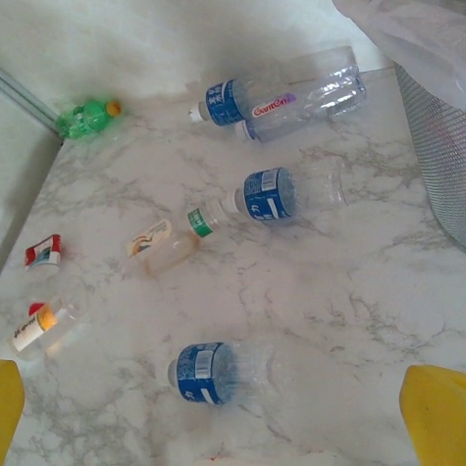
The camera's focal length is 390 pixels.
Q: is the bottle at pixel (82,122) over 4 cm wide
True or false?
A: True
